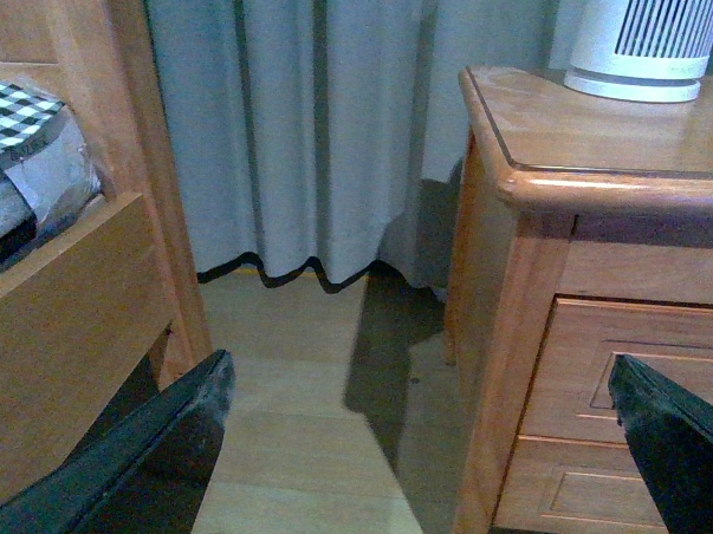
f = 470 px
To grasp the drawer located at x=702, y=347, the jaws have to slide right.
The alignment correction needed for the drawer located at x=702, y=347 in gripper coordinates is 9 inches to the right and 6 inches down.
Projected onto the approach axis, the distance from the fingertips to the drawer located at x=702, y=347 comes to 8 inches.
